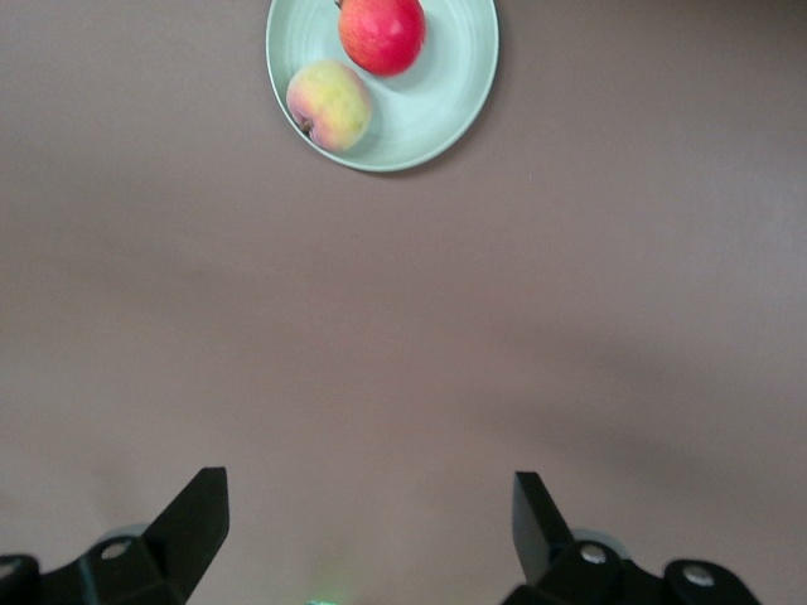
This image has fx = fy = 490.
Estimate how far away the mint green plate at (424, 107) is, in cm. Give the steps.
True span ~ 21.7 cm
Edges: (272, 85), (491, 85)
Span in the image = 491 - 272 = 219 px
Distance from the camera = focal length * true span / span in the image = 490 * 21.7 / 219 = 48.6 cm
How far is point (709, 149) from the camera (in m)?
0.467
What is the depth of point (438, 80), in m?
0.484
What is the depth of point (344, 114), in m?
0.445
